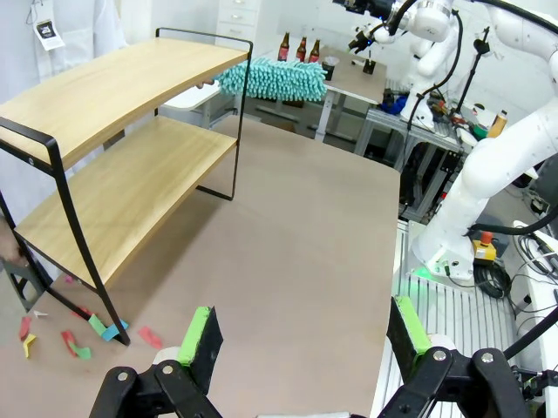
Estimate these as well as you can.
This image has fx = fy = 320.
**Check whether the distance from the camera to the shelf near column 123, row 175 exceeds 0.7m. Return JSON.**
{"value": false}

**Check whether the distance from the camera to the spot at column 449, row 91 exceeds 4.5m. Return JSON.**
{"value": false}

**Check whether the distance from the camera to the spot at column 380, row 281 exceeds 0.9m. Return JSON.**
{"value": false}

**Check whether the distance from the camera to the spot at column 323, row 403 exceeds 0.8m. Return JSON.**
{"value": false}

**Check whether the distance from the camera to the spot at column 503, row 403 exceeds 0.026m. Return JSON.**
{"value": true}

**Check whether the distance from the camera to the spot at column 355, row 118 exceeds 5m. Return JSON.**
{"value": false}

